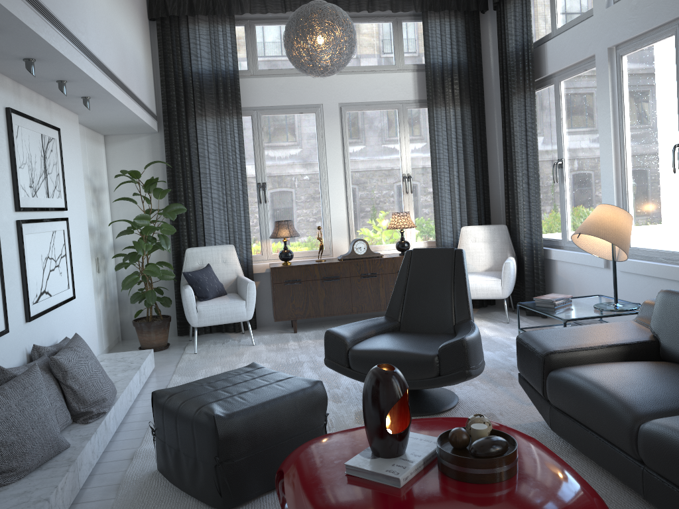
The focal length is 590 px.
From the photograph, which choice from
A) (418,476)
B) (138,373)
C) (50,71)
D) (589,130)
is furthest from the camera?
(589,130)

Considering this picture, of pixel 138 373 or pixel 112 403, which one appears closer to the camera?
pixel 112 403

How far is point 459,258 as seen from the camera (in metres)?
3.48

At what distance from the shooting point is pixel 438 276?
3502 mm

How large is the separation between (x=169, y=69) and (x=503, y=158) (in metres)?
3.21

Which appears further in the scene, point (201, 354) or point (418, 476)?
point (201, 354)

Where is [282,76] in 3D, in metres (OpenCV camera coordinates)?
(-0.54, -1.46, 5.57)

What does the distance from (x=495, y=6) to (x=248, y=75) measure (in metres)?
2.49

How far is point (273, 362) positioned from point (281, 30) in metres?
3.15

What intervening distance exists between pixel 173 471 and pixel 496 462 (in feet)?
4.61

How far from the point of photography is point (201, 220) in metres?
5.39

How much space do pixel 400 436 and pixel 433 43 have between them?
459 cm

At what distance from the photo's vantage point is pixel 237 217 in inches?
213

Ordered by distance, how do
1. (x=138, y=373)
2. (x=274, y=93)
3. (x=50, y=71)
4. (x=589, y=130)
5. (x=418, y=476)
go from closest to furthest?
(x=418, y=476) < (x=50, y=71) < (x=138, y=373) < (x=589, y=130) < (x=274, y=93)

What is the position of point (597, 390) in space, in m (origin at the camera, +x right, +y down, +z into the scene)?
(0.99, 0.61, 2.25)

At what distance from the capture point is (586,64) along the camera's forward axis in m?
4.44

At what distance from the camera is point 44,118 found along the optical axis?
3504mm

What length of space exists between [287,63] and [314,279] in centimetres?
208

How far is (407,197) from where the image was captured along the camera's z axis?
5.78m

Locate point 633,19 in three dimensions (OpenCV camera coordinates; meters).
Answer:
(1.91, -1.38, 3.82)

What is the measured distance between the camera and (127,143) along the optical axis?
17.7ft

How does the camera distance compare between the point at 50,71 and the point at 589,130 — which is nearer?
the point at 50,71

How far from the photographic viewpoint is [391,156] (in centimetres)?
578
